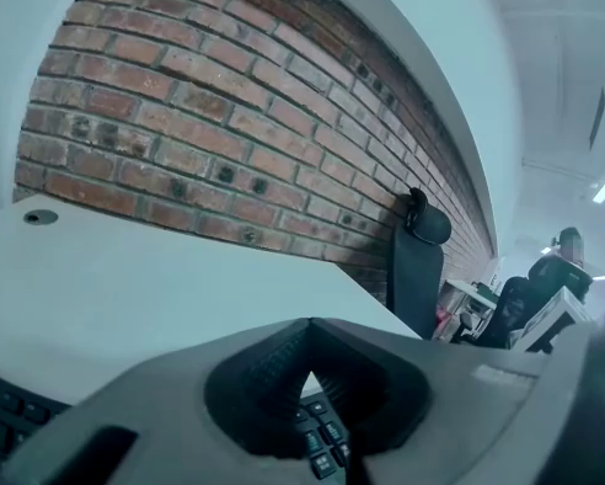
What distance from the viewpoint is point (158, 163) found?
286mm

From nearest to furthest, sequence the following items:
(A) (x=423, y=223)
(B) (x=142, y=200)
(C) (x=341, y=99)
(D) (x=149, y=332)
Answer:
1. (D) (x=149, y=332)
2. (B) (x=142, y=200)
3. (C) (x=341, y=99)
4. (A) (x=423, y=223)

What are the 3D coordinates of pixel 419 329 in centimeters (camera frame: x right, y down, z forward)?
(43.9, 33.2, 60.0)

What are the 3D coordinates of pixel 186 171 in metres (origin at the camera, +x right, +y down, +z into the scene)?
(-0.231, -0.138, 0.318)

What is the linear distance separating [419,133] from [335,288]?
2.113 ft

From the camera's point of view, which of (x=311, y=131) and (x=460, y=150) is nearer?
(x=311, y=131)

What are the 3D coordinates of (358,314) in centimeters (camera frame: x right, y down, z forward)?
(10.9, 14.2, 34.4)

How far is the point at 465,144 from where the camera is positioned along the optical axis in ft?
1.930

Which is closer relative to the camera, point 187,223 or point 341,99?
point 187,223

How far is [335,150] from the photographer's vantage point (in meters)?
0.445

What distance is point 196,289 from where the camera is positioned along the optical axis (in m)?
0.233

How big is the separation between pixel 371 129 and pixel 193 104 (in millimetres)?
461

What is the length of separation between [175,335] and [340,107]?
0.549m

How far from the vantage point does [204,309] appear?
0.209m

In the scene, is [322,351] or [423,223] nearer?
[322,351]

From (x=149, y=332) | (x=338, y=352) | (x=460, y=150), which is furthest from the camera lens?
(x=460, y=150)

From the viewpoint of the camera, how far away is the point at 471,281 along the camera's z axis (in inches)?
86.53

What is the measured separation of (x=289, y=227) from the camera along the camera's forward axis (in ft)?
1.557

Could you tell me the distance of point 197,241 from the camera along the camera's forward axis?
358mm

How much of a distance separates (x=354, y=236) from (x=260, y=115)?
17.65 inches

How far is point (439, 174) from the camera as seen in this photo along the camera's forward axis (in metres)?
0.717

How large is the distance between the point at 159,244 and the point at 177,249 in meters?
0.035

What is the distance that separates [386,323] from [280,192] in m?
0.370
